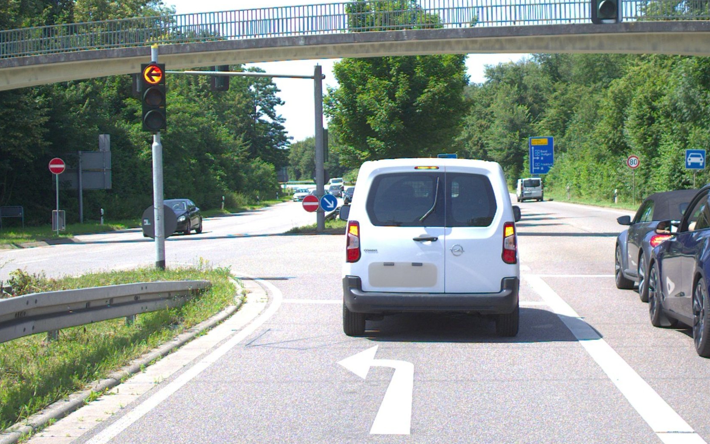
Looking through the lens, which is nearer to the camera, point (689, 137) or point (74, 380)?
point (74, 380)

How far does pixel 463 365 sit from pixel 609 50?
107 feet

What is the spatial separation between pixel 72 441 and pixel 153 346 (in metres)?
4.13

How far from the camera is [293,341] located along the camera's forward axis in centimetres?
1440

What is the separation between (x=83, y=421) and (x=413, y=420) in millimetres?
2150

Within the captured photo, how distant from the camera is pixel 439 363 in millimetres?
12628

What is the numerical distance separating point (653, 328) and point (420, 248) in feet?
10.3

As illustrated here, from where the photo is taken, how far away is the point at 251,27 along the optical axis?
5027 centimetres

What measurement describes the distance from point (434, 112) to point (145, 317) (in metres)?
41.7

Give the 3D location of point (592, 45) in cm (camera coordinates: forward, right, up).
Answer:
(4395, 715, 528)

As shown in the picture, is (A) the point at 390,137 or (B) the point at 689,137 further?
(B) the point at 689,137

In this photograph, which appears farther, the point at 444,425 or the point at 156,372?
the point at 156,372

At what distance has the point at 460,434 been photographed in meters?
9.02

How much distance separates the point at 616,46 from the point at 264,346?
31.8 metres

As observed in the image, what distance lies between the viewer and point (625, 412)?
9.99 meters

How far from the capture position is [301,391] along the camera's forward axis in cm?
1087

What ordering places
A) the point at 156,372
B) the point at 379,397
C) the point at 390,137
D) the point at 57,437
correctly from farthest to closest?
the point at 390,137 > the point at 156,372 > the point at 379,397 > the point at 57,437

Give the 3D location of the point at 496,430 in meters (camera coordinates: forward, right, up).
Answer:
(9.27, 0.90, -1.32)

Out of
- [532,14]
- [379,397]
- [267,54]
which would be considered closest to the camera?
[379,397]

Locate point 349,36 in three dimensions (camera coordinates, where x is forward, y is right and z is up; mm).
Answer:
(45820, -172, 5778)

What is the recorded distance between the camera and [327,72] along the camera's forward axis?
49874mm

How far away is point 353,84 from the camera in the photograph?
56.3 meters

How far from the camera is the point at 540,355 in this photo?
1330cm
